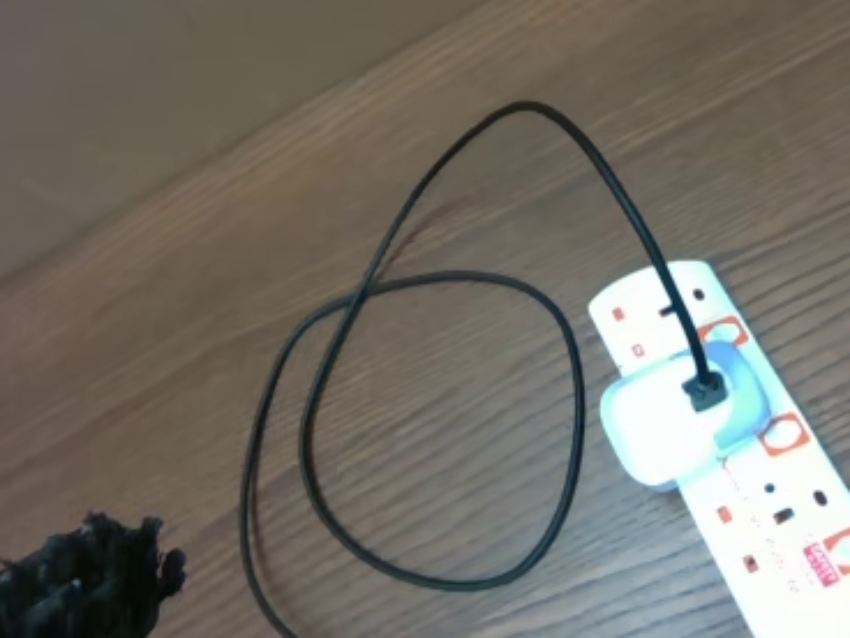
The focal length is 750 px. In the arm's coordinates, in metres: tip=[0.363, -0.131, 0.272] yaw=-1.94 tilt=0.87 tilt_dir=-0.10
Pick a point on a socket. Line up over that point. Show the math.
Socket: pixel (772, 500)
Going straight down, the gripper lands at: (709, 595)
Error right in the picture ≈ 0.032 m
Error up in the picture ≈ 0.038 m
Picture right, in the arm's axes = (cos(yaw), sin(yaw)) = (cos(-1.94), sin(-1.94)) = (-0.361, -0.933)
Picture up, in the arm's axes = (-sin(yaw), cos(yaw)) = (0.933, -0.361)
Move = error right · picture right + error up · picture up = 0.032 · (-0.361, -0.933) + 0.038 · (0.933, -0.361) = (0.024, -0.044) m
Target = tip + move = (0.363, -0.131) + (0.024, -0.044) = (0.387, -0.175) m
Distance to move = √(0.024² + (-0.044)²) = 0.050 m
Lined up to begin with (within 0.02 m)? 0.050 ≥ 0.02, so no
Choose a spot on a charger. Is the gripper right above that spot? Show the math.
Charger: pixel (657, 426)
Going straight down, the gripper lands at: (709, 595)
Error right in the picture ≈ -0.012 m
Error up in the picture ≈ 0.067 m
Picture right, in the arm's axes = (cos(yaw), sin(yaw)) = (cos(-1.94), sin(-1.94)) = (-0.361, -0.933)
Picture up, in the arm's axes = (-sin(yaw), cos(yaw)) = (0.933, -0.361)
Move = error right · picture right + error up · picture up = -0.012 · (-0.361, -0.933) + 0.067 · (0.933, -0.361) = (0.067, -0.013) m
Target = tip + move = (0.363, -0.131) + (0.067, -0.013) = (0.430, -0.144) m
Distance to move = √(0.067² + (-0.013)²) = 0.068 m
Lined up (within 0.02 m)? 0.068 ≥ 0.02, so no
